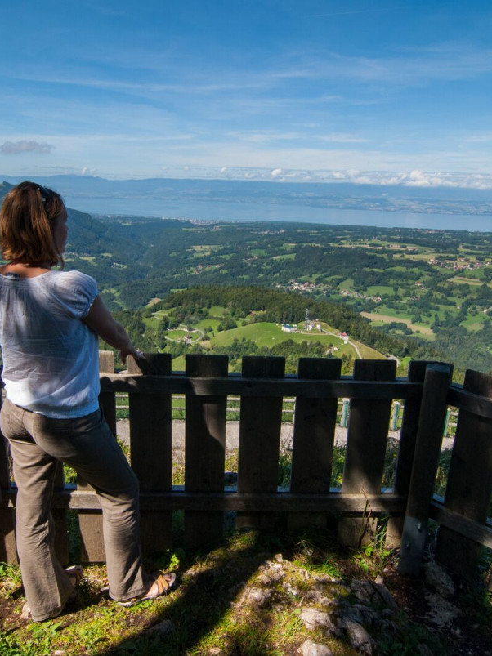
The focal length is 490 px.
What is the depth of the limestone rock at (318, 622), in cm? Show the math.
Edges: (300, 619), (336, 626)
Real span ~ 19.6 cm
Span in pixels = sqrt((336 - 300)**2 + (626 - 619)**2) = 37 px
Depth = focal length * real span / span in pixels = 490 * 19.6 / 37 = 259.6 cm
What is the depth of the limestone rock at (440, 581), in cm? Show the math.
Edges: (425, 564), (452, 596)
Real span ~ 28.5 cm
Span in pixels = sqrt((452 - 425)**2 + (596 - 564)**2) = 42 px
Depth = focal length * real span / span in pixels = 490 * 28.5 / 42 = 332.5 cm
